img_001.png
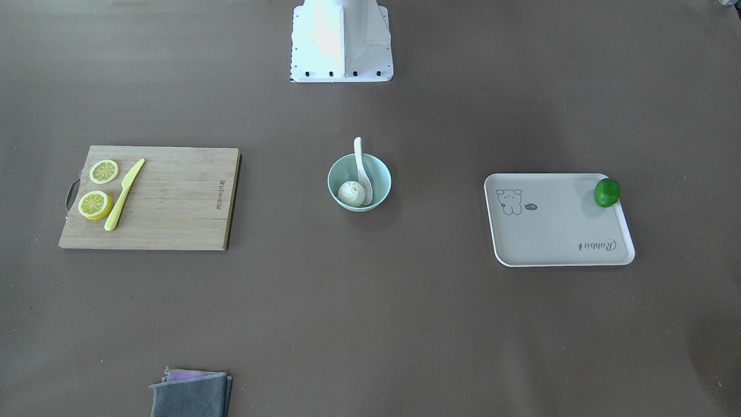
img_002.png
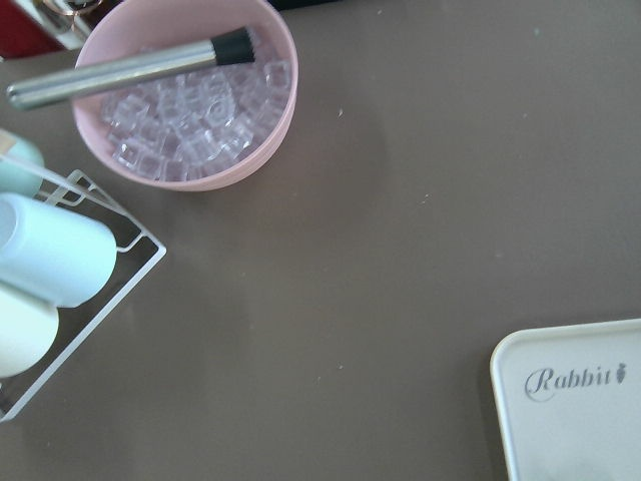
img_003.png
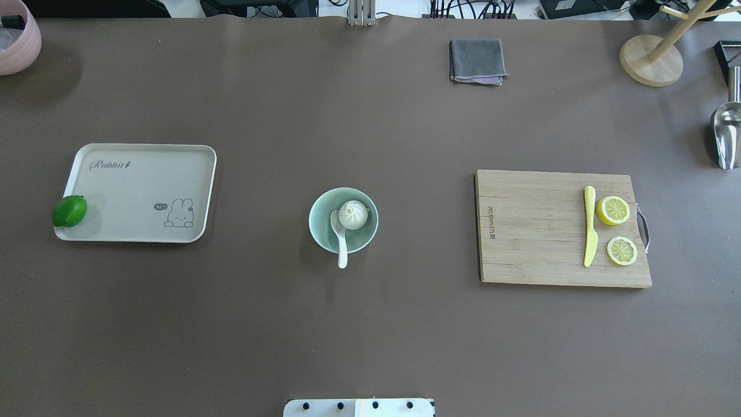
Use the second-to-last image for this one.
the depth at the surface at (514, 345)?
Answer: Around 41.1 centimeters.
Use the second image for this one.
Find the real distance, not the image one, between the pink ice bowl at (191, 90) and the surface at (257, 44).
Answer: Around 7.3 centimeters.
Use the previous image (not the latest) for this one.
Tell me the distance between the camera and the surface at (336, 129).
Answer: Around 47.3 centimeters.
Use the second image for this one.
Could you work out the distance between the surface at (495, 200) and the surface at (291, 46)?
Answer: Around 23.3 centimeters.
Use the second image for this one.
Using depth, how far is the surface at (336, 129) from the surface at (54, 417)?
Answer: Around 39.2 centimeters.
